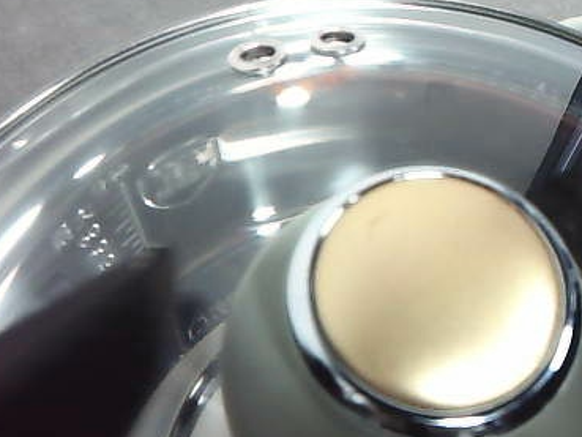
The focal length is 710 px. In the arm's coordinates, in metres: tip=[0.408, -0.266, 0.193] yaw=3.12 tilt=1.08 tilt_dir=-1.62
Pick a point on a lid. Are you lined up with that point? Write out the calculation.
Lid: pixel (237, 119)
Spot straight below the gripper: (394, 261)
Offset right in the picture: about -0.043 m
Offset up in the picture: about 0.065 m
Picture right, in the arm's axes = (cos(yaw), sin(yaw)) = (cos(3.12), sin(3.12)) = (-1.000, 0.022)
Picture up, in the arm's axes = (-sin(yaw), cos(yaw)) = (-0.022, -1.000)
Move = offset right * picture right + offset up * picture up = -0.043 * (-1.000, 0.022) + 0.065 * (-0.022, -1.000) = (0.042, -0.066) m
New position = tip + move = (0.408, -0.266) + (0.042, -0.066) = (0.450, -0.332) m
Length of the move = sqrt(0.042^2 + (-0.066)^2) = 0.078 m
Lined up (within 0.02 m)? 0.078 >= 0.02, so no
